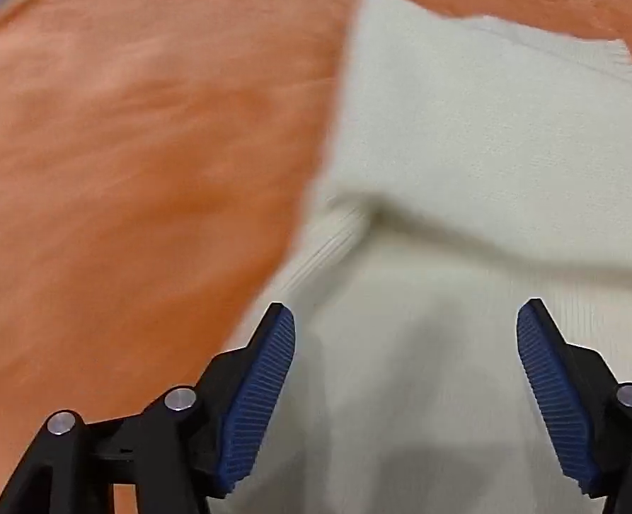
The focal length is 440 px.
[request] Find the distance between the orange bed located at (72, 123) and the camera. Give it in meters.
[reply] From the viewpoint of this photo, the orange bed located at (72, 123) is 0.21 m away.
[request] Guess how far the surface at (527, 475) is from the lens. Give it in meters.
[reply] The distance between the lens and the surface at (527, 475) is 0.11 m.
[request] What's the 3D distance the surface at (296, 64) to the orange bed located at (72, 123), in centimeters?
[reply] Measured point to point, the surface at (296, 64) and the orange bed located at (72, 123) are 14 cm apart.
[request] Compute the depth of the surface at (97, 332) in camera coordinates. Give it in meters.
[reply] Looking through the camera, the surface at (97, 332) is about 0.15 m away.
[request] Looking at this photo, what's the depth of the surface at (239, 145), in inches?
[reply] The depth of the surface at (239, 145) is 8 in.
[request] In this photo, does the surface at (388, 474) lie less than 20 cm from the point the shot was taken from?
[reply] yes
